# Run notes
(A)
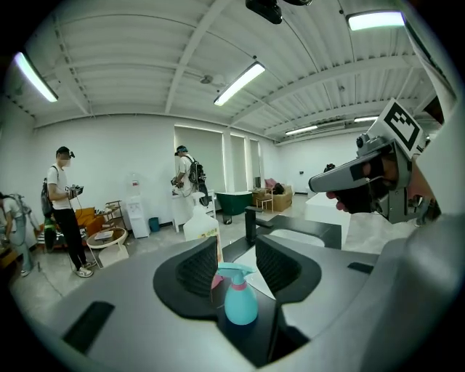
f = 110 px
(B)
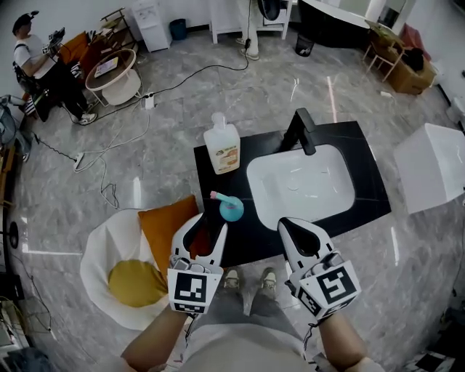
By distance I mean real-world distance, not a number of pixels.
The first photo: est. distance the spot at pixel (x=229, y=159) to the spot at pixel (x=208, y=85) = 2.07m
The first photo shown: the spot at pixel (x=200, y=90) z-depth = 1.68m
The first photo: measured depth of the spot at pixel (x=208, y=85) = 1.57m
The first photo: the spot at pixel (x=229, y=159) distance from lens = 3.33m
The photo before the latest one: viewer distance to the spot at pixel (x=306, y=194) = 4.35m
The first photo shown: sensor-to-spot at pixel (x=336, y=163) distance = 3.30m
